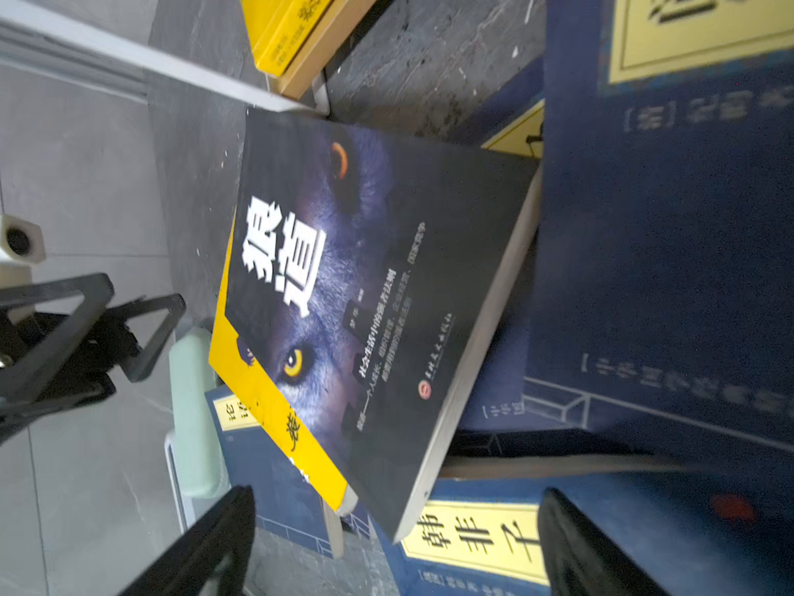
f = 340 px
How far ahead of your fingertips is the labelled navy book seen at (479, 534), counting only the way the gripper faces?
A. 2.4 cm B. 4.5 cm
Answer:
A
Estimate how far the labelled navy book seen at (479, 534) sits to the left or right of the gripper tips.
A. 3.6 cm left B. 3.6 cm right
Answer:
B
